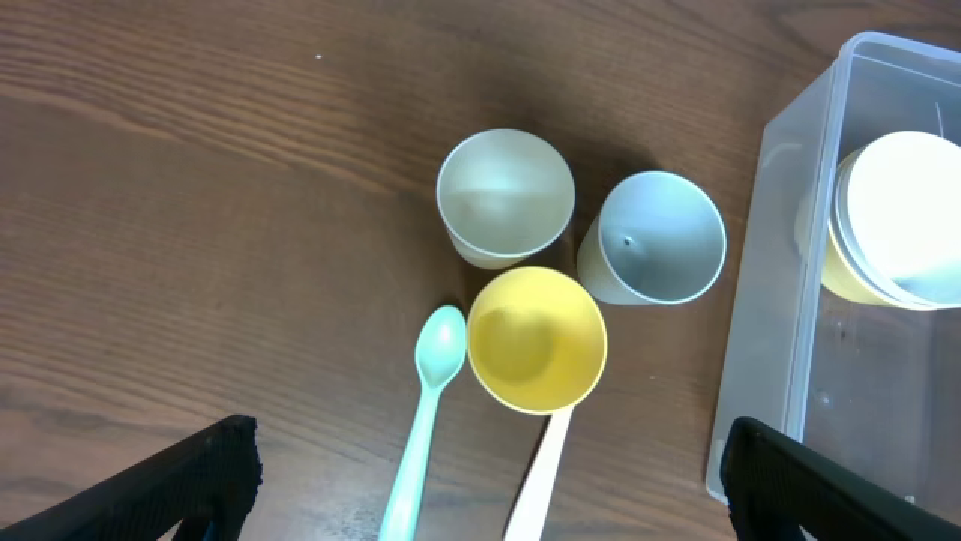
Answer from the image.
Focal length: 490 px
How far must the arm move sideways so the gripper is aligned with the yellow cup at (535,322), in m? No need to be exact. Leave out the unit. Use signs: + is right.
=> 0.04
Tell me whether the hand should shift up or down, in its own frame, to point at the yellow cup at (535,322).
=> down
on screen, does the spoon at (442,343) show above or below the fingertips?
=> Above.
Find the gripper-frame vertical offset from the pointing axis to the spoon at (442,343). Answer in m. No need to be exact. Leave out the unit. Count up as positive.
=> -0.12
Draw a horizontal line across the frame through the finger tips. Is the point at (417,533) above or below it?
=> Below.
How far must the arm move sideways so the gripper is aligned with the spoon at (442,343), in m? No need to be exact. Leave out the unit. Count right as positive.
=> -0.03
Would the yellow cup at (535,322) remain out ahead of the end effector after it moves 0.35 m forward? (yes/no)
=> No.
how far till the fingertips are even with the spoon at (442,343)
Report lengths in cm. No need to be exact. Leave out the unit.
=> 20
